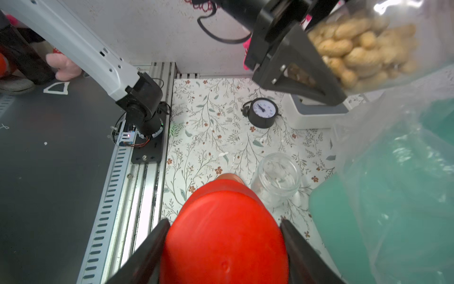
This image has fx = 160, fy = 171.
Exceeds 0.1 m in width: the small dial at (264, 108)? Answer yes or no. no
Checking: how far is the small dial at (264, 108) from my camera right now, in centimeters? 48.6 cm
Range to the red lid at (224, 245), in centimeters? 7.2 cm
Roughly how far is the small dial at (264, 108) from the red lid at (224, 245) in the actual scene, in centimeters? 45.0 cm
